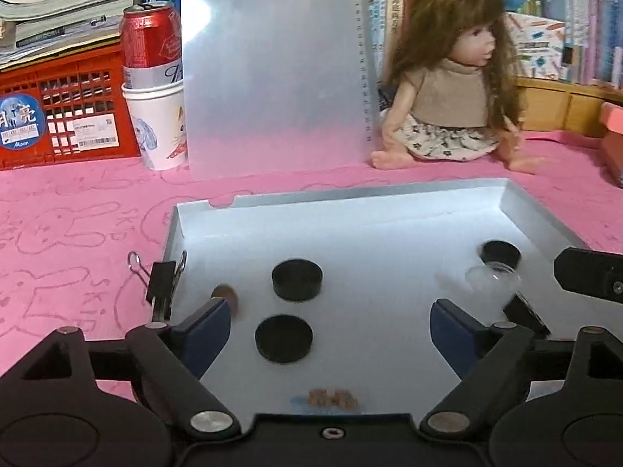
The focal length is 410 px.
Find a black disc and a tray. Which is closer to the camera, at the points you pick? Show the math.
Black disc: pixel (282, 338), depth ~ 22.9 cm
Tray: pixel (393, 250), depth ~ 31.5 cm
Compare the depths: 22.9 < 31.5
Closer to the camera: black disc
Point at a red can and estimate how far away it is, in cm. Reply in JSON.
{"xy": [149, 27], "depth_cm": 34.8}
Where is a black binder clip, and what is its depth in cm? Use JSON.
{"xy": [165, 275], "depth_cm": 23.1}
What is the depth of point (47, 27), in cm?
35.9
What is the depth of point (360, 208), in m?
0.341
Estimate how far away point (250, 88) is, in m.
0.433
